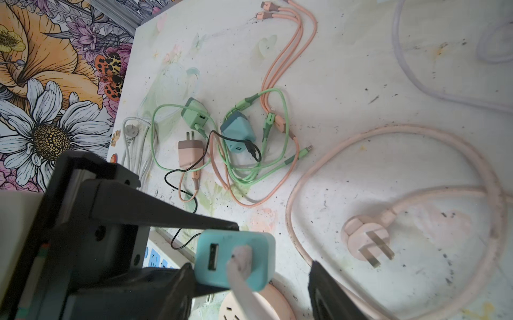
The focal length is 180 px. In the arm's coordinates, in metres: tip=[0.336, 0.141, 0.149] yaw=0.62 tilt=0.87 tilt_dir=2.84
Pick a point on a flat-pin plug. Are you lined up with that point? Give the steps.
Flat-pin plug: pixel (366, 243)
Spot straight below the gripper: (249, 272)
Offset right in the picture ≈ 0.048 m
Offset up in the picture ≈ 0.002 m
Picture right, in the arm's axes = (cos(yaw), sin(yaw)) = (cos(0.62), sin(0.62)) = (0.814, 0.581)
Picture up, in the arm's axes = (-sin(yaw), cos(yaw)) = (-0.581, 0.814)
Move = offset right × picture right + offset up × picture up = 0.048 × (0.814, 0.581) + 0.002 × (-0.581, 0.814) = (0.038, 0.030) m
Goal = tip + move = (0.336, 0.141) + (0.038, 0.030) = (0.374, 0.171) m
Length of the move = √(0.038² + 0.030²) = 0.048 m
Lined up (within 0.02 m)? 0.048 ≥ 0.02, so no
